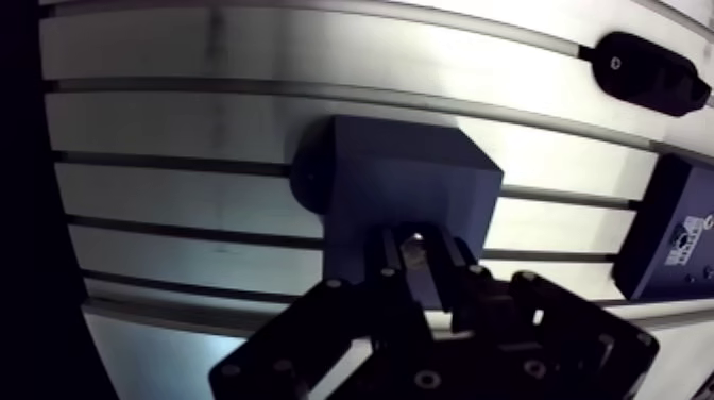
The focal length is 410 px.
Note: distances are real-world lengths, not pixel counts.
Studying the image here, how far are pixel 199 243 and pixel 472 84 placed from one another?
0.202 m

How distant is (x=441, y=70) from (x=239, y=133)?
0.121 metres

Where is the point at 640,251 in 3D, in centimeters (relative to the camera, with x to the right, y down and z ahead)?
(23.8, 3.8, 26.0)

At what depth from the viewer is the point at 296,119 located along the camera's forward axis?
0.750 ft

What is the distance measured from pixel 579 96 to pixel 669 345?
0.341 m

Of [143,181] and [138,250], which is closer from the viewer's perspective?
[143,181]

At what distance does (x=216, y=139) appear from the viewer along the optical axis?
0.760ft

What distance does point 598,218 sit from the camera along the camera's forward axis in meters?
0.265

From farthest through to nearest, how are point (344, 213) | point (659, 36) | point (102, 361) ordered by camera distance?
1. point (102, 361)
2. point (659, 36)
3. point (344, 213)

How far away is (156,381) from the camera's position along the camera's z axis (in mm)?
319

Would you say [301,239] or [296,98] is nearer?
[296,98]

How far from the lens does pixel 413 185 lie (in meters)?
0.169

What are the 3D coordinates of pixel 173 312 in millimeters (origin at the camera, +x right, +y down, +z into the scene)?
(-131, 84, 293)

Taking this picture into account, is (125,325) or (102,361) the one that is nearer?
(125,325)

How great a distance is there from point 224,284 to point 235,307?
24 mm

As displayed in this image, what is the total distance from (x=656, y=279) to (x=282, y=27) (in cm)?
37.3

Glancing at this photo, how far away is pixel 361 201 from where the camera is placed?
171 millimetres

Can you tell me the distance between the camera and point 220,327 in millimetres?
291

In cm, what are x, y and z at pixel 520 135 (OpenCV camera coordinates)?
(11.1, -4.3, 23.5)

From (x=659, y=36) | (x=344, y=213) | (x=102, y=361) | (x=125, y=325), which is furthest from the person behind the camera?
(x=102, y=361)

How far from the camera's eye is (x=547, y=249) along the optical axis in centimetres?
27.6

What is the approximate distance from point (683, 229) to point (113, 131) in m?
0.442

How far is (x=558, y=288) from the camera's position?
0.399 feet
